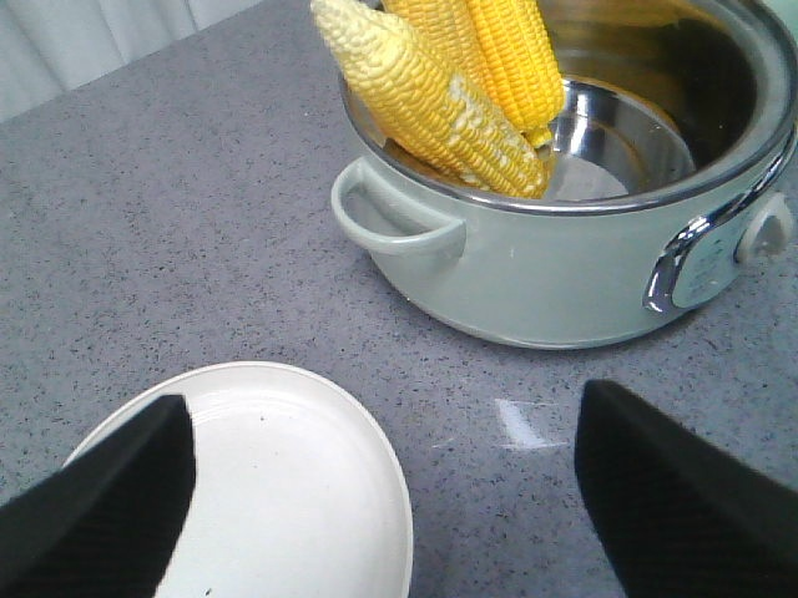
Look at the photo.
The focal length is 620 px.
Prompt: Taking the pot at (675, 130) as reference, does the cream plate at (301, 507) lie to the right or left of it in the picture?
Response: left

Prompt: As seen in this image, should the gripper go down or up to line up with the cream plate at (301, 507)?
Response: down

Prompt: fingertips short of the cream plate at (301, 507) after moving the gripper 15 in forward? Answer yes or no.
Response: No.

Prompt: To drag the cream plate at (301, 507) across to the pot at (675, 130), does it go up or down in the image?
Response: up

